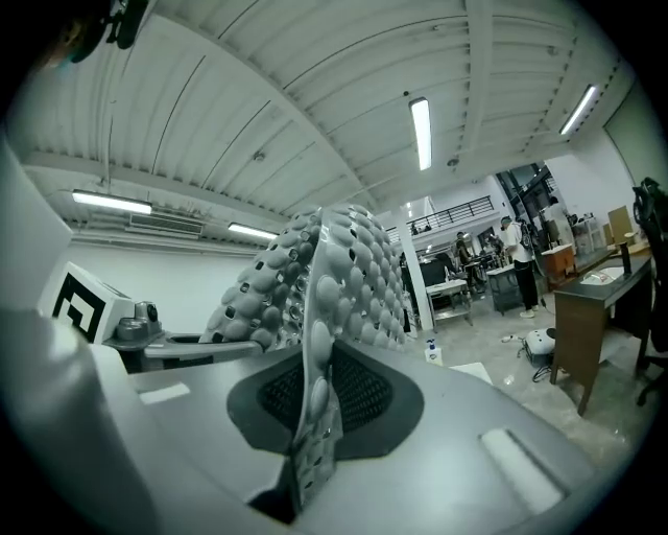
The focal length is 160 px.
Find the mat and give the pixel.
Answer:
[325, 302]

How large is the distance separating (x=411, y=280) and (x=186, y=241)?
4.52 metres

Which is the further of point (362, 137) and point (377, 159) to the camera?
point (377, 159)

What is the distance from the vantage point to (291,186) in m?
2.40

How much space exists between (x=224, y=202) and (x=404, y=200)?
3.42 meters

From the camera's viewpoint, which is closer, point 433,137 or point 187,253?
point 433,137

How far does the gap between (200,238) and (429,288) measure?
503.4 cm

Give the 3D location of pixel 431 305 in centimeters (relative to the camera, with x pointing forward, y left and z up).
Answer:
(254.7, -179.4, -73.7)

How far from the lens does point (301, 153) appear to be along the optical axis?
1785 mm

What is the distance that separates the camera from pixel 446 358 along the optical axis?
1.64m

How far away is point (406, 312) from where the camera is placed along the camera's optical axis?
257.9 cm

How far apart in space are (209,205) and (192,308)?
2.20 metres

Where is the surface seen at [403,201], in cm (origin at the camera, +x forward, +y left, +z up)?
(313.1, -153.9, 137.9)

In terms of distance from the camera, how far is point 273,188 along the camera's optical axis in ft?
7.69

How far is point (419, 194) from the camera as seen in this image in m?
2.98

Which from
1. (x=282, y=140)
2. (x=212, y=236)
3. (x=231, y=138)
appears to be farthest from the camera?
(x=212, y=236)

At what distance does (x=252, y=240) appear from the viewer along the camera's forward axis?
13.144ft

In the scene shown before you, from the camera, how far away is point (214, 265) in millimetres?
3274
